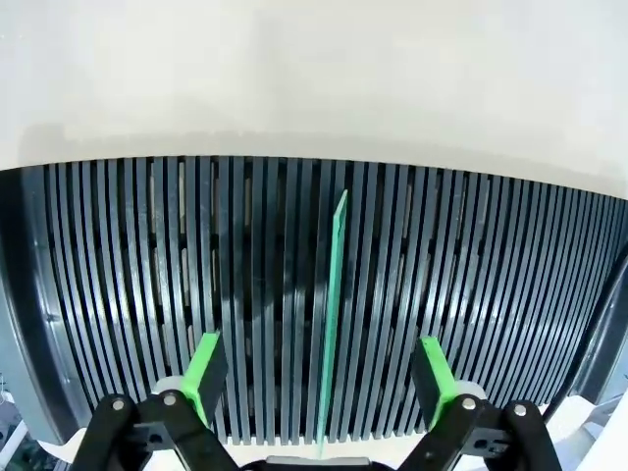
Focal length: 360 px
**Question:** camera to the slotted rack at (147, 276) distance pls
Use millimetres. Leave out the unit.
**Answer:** 166

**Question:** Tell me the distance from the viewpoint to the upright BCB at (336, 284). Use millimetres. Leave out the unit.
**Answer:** 178

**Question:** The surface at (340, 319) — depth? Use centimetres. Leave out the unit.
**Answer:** 18.7

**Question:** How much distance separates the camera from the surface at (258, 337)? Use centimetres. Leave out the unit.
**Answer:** 18.2

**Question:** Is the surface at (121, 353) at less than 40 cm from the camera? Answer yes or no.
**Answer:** Yes.

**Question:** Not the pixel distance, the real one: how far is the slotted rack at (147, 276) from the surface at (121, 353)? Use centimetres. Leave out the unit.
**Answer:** 5.4

